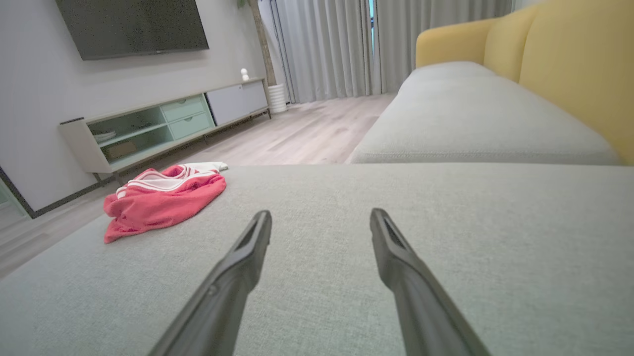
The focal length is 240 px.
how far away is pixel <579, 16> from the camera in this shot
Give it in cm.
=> 65.8
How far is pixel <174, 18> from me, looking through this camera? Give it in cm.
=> 215.9
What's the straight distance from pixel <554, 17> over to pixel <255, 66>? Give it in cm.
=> 318.6
